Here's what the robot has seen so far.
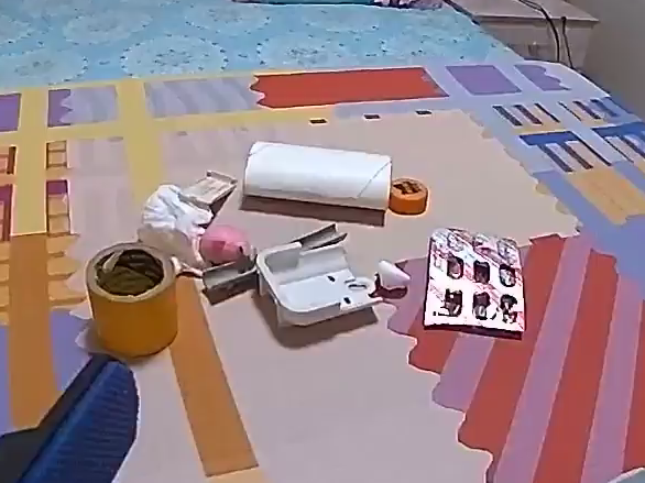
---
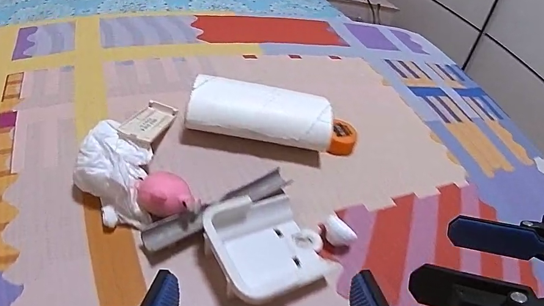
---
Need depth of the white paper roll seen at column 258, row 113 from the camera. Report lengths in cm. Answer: roughly 24.8 centimeters
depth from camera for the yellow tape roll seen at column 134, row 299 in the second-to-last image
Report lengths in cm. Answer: roughly 31.1 centimeters
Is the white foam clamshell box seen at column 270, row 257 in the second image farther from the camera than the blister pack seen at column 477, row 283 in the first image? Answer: no
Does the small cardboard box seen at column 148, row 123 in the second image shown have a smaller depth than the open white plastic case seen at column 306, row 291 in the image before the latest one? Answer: yes
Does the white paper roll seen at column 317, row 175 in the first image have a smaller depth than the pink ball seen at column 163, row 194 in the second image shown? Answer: no
